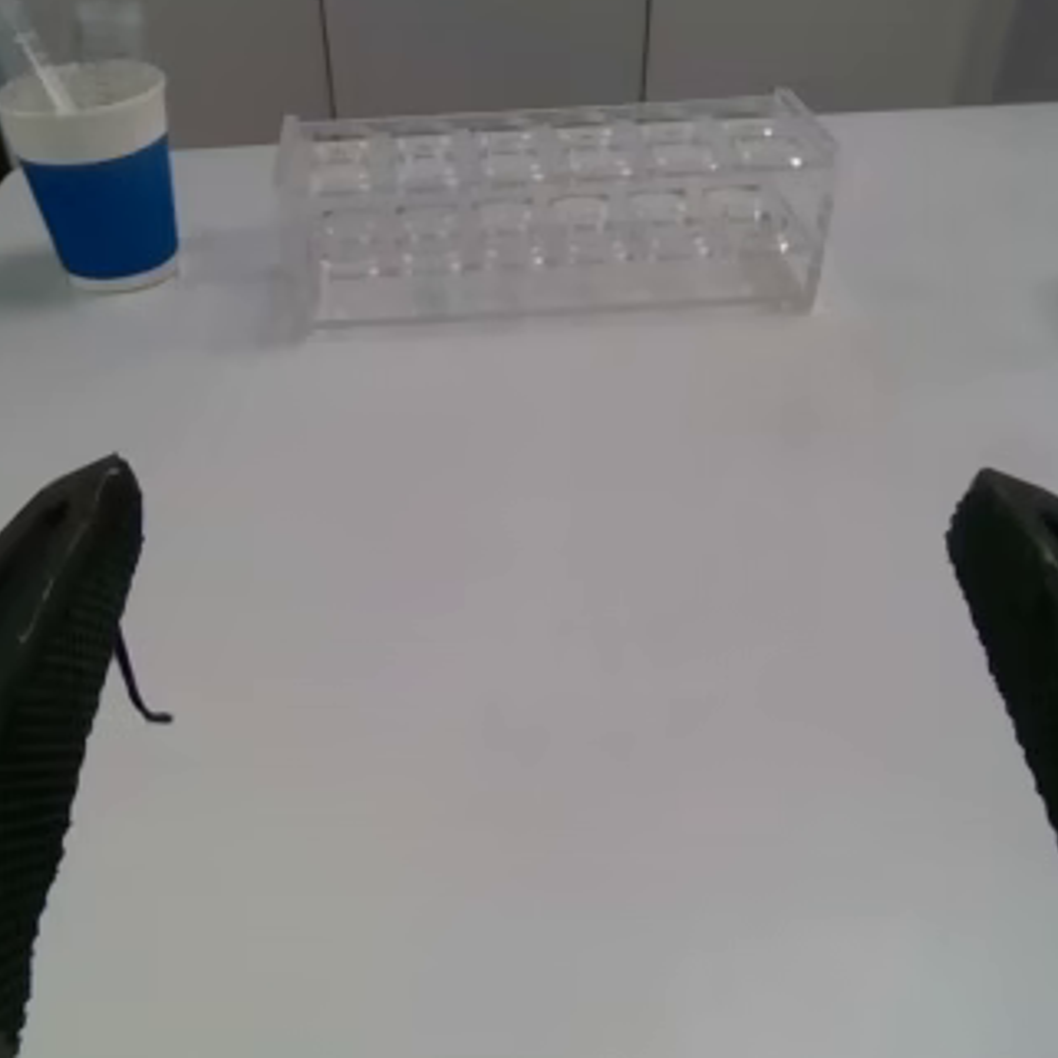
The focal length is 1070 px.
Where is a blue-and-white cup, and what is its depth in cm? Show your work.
Position in the image: (93, 149)
Edges: (76, 63), (96, 286)
Apparent size = √((96 − 76)² + (286 − 63)²) = 224 px
True size ≈ 10.4 cm
Distance = focal length × true size ÷ apparent size = 1070 × 10.4 ÷ 224 = 49.7 cm
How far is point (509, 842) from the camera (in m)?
0.281
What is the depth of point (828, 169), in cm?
44.7
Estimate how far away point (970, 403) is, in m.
0.420
